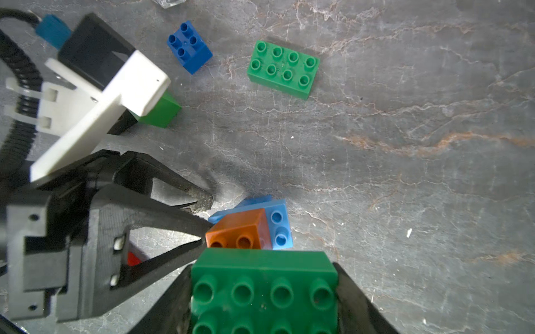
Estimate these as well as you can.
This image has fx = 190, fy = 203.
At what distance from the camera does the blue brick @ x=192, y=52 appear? about 19 cm
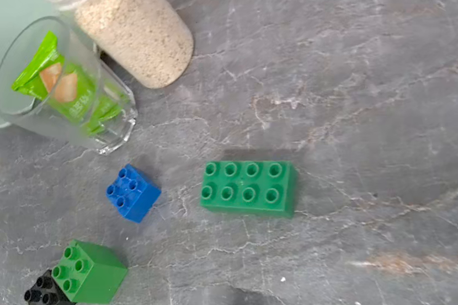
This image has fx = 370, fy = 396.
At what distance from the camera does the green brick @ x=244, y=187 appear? about 25 cm
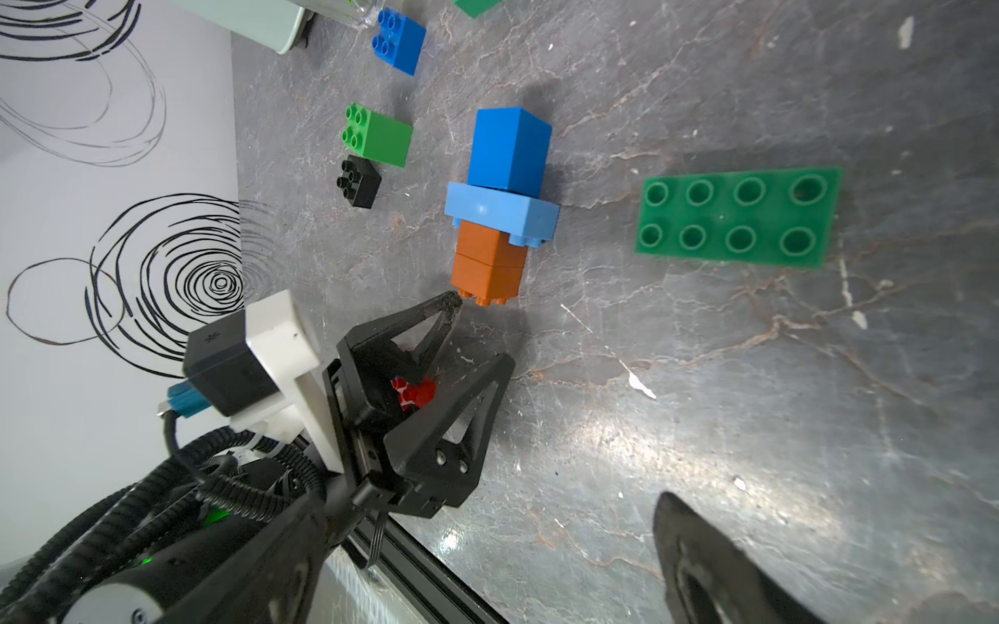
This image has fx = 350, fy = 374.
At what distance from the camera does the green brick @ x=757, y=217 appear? about 13 cm
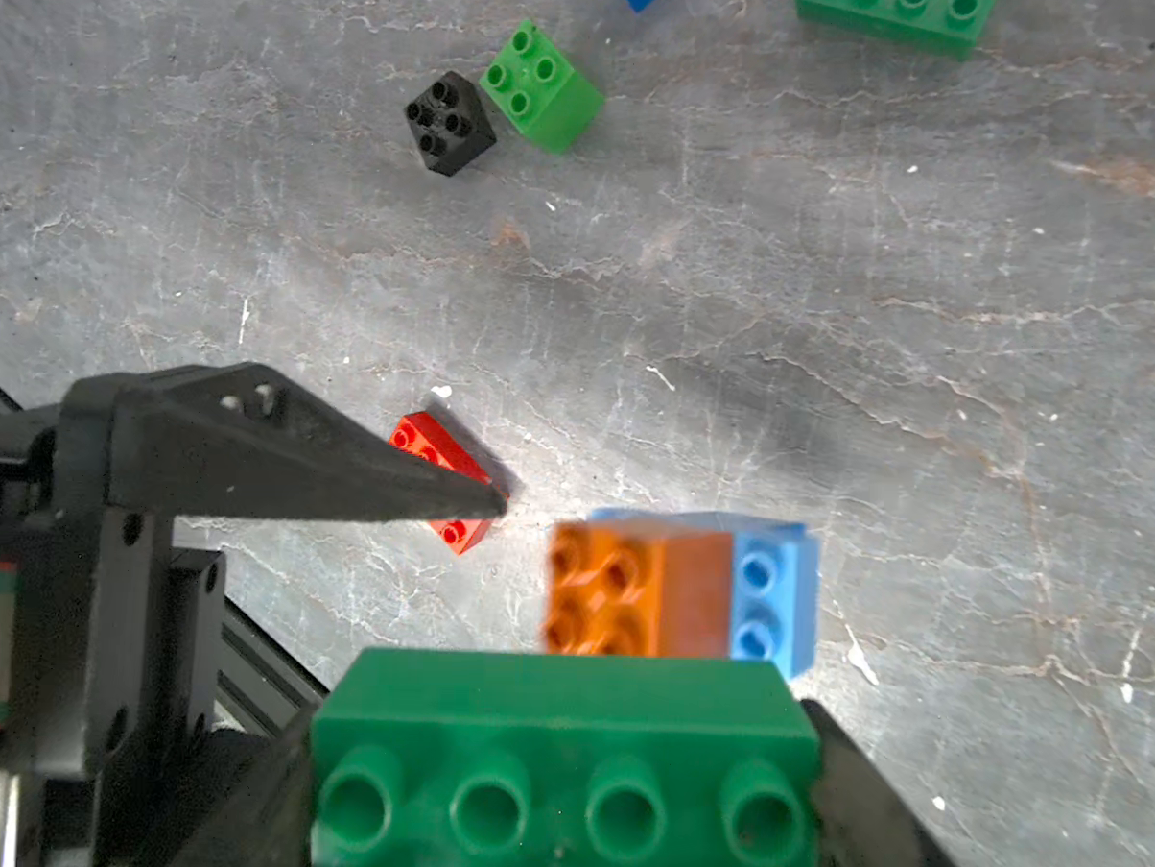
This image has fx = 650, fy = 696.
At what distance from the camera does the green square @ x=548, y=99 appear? about 26 cm
